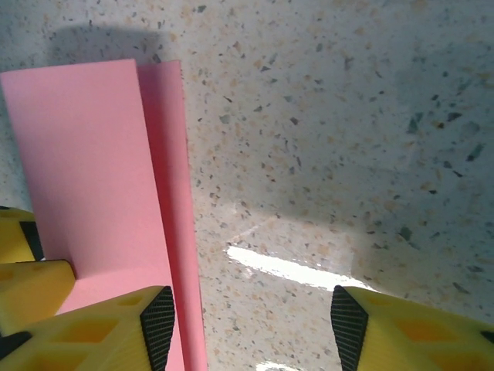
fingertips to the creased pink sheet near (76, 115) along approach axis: 61 millimeters
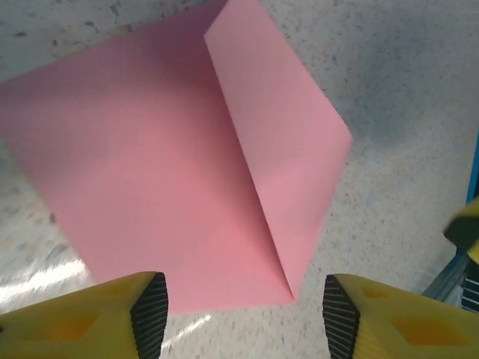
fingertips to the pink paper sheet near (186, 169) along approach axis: 68 millimeters
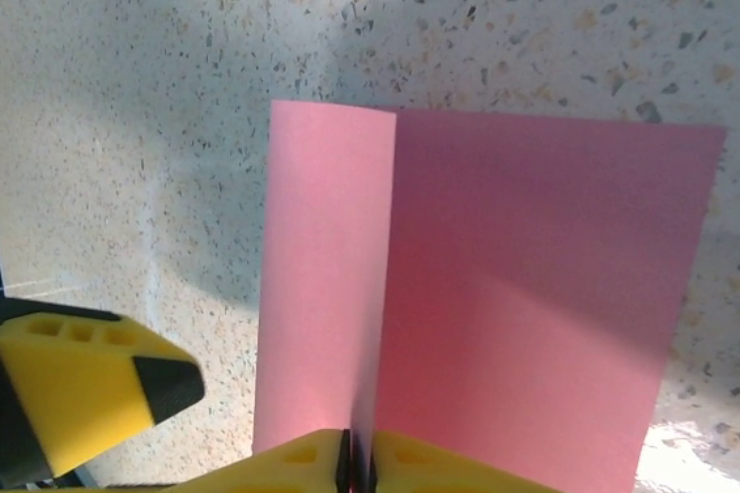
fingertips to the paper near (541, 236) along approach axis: 28 millimeters
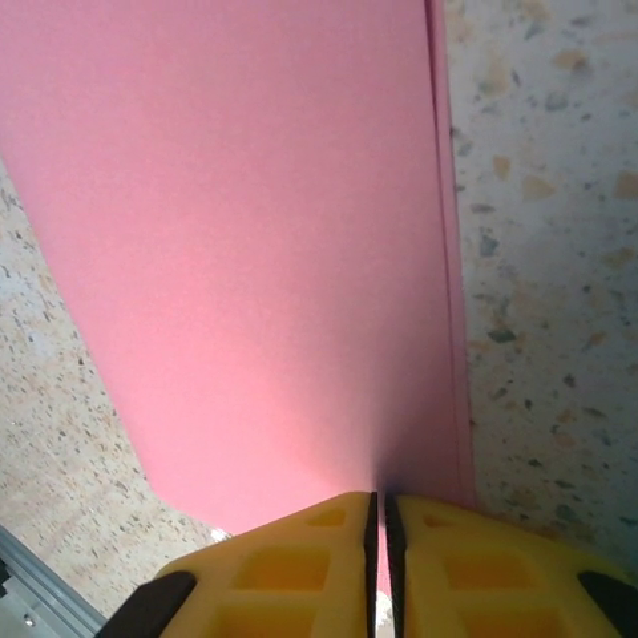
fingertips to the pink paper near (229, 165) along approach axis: 11 millimeters
